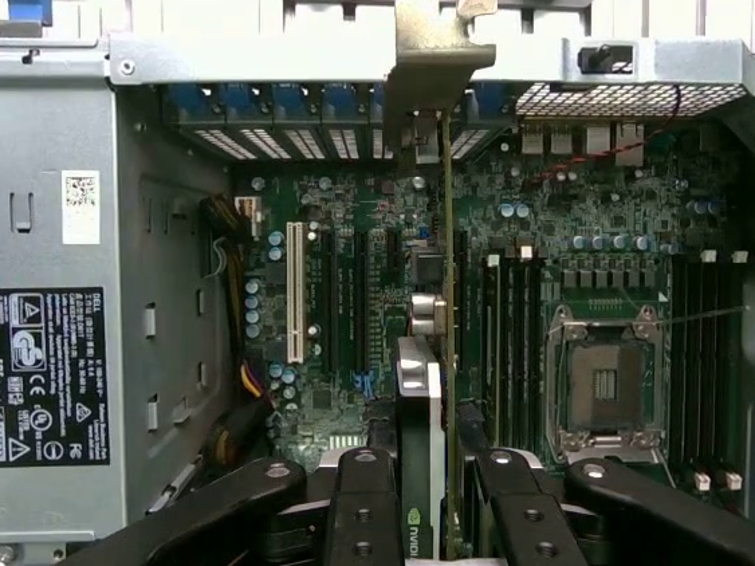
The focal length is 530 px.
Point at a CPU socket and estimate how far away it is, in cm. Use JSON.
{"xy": [604, 392], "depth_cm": 33.7}
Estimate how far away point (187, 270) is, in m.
0.26
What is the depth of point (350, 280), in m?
0.33
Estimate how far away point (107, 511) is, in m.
0.19
